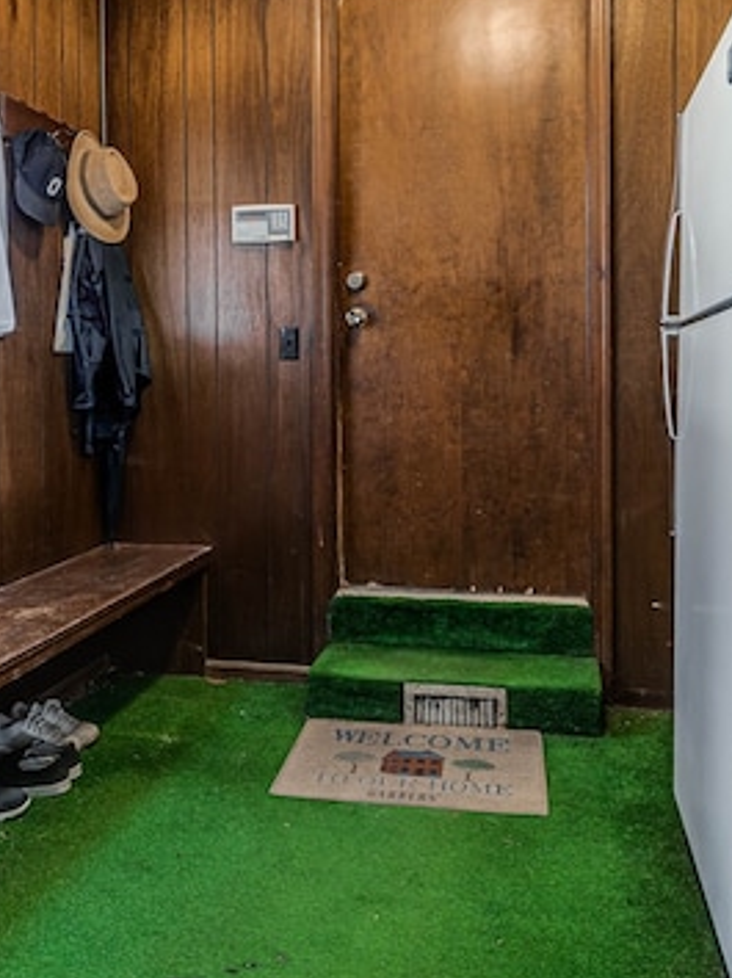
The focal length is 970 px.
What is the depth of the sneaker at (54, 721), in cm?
263.9
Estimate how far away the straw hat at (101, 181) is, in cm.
300.8
